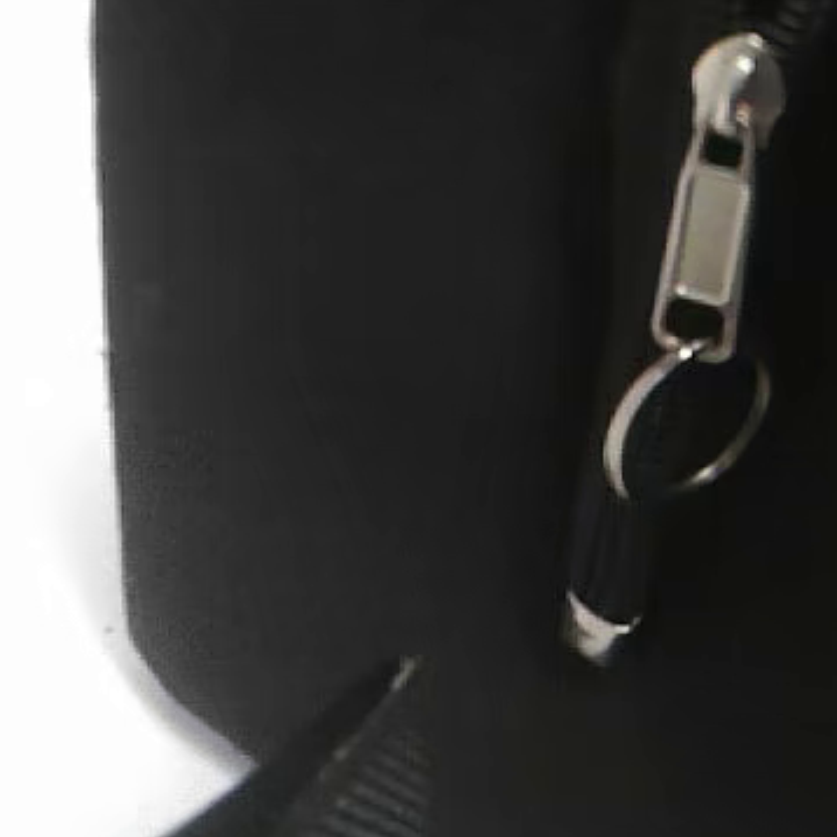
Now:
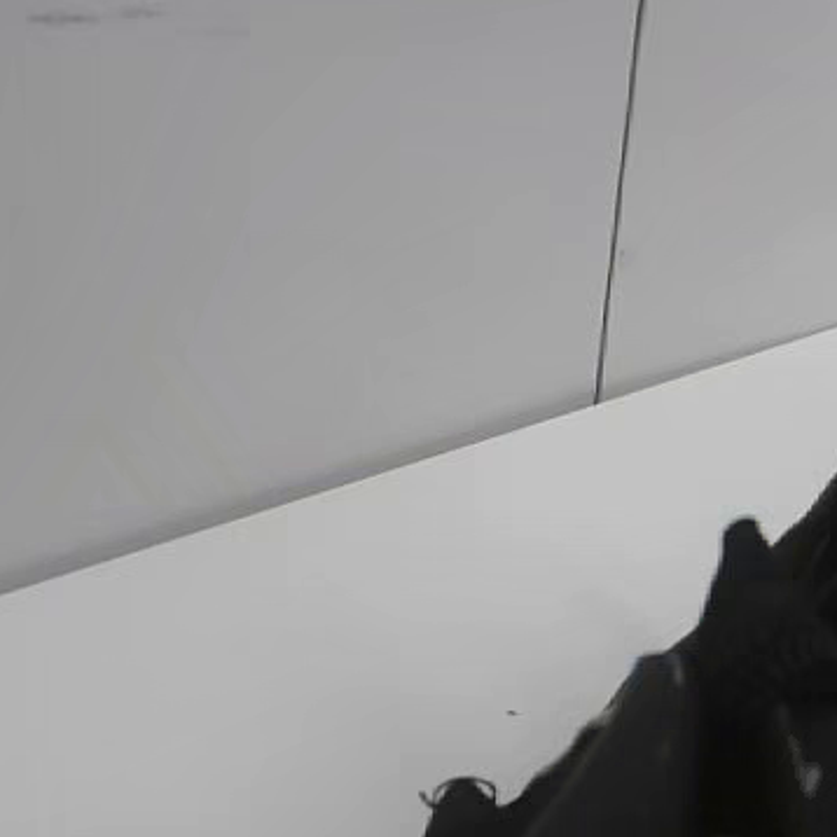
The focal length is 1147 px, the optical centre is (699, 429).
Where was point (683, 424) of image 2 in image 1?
out of view
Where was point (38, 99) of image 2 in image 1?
out of view
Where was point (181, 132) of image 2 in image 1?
out of view
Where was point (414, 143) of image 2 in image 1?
out of view
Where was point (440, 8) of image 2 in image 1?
out of view
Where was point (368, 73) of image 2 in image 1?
out of view
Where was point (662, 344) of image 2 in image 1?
out of view
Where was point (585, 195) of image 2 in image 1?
out of view
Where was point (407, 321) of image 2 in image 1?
out of view
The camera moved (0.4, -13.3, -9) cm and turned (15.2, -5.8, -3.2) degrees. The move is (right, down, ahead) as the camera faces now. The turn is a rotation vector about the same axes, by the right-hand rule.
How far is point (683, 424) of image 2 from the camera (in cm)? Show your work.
Match in image 1: out of view, so can't triangulate
Estimated depth ≈ 67.4 cm
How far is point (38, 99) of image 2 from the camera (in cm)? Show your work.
Match in image 1: out of view, so can't triangulate
Estimated depth ≈ 41.2 cm
